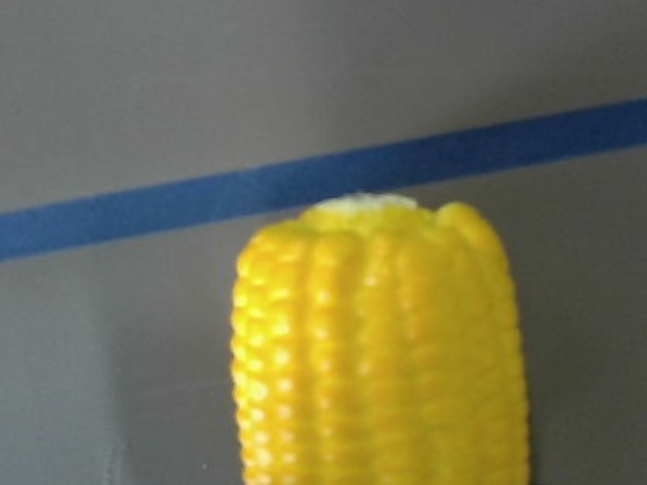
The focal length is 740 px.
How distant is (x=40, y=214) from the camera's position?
15.0cm

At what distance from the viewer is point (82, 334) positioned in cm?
15.3

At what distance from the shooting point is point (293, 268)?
0.122m

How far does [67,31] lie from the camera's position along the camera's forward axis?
5.76 inches

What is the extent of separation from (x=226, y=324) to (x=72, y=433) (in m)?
0.040

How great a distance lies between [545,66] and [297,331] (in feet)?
0.253

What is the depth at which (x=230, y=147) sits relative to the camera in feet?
0.492

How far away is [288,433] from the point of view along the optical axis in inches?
4.84

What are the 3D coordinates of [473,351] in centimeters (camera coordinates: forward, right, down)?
(12.3, 2.5, 1.8)

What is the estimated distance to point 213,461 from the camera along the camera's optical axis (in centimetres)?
15.6

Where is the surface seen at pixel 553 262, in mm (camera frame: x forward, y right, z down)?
(155, 48, 4)

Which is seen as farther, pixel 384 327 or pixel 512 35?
pixel 512 35

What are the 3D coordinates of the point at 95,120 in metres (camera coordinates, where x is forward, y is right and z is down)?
(0.148, -0.046, -0.024)

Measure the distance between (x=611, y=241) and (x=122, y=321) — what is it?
0.104 meters

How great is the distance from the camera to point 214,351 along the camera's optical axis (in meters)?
0.154

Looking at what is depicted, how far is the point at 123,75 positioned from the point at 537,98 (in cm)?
8.4

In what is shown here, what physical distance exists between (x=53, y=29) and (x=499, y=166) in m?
0.093

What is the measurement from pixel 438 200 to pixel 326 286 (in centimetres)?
4.4

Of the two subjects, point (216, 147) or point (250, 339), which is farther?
point (216, 147)

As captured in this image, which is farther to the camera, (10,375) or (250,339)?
(10,375)

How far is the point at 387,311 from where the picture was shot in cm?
11.8
